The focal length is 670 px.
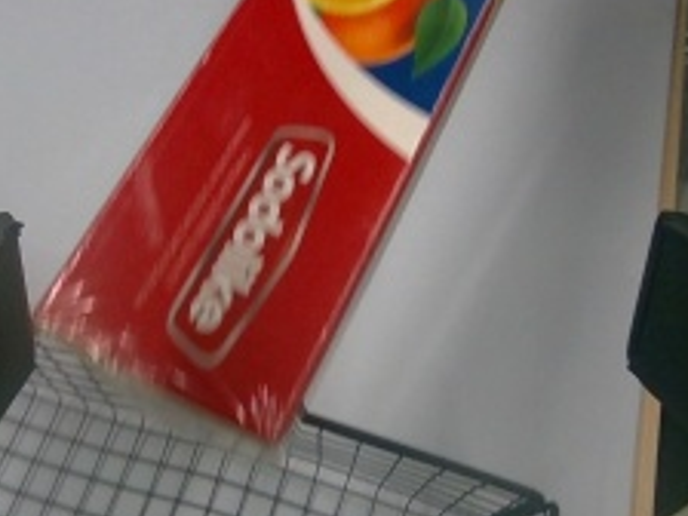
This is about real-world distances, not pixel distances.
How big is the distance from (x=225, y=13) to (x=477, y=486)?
30.8 cm

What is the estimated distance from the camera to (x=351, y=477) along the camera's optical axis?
28.0cm

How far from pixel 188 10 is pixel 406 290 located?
22.6 centimetres

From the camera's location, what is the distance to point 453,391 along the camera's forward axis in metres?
0.302

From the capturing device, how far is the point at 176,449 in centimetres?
28.1

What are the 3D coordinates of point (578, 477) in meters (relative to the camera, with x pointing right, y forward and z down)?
(0.098, 0.290, 0.093)

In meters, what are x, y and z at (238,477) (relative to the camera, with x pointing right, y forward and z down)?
(-0.045, 0.278, 0.093)

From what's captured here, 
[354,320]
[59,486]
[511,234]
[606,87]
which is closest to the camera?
[59,486]

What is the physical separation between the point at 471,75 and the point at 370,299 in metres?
0.156

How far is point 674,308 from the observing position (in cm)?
8.8

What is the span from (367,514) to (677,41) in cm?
33.2

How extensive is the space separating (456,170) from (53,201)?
21.2 cm

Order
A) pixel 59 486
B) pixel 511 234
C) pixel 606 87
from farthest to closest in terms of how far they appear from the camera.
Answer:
pixel 606 87 → pixel 511 234 → pixel 59 486

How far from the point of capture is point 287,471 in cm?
28.0

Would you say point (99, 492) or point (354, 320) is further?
point (354, 320)

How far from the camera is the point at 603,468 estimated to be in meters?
0.293

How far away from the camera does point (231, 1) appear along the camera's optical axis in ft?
1.353

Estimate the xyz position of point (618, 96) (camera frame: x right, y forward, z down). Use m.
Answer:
(0.154, 0.390, -0.091)

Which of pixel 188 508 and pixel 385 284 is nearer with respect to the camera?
pixel 188 508

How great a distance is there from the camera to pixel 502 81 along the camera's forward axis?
0.392 metres

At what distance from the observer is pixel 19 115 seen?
0.362 meters

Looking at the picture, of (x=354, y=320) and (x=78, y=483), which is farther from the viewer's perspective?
(x=354, y=320)

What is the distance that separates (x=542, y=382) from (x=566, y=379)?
1.1 cm
